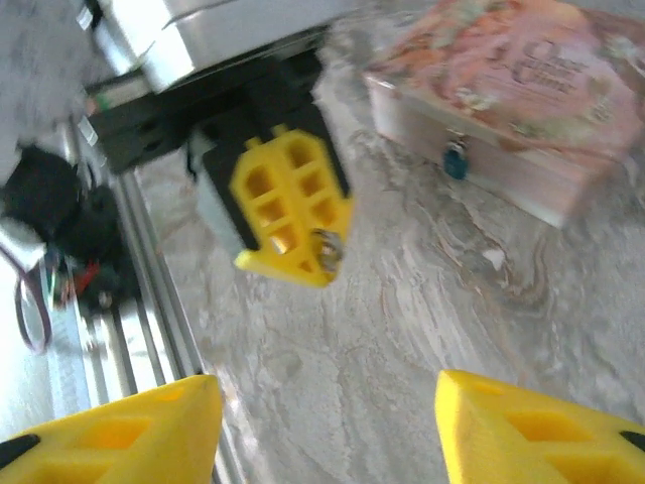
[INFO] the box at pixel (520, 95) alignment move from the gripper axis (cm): right by 17 / up by 4
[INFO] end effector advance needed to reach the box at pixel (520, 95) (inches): 12
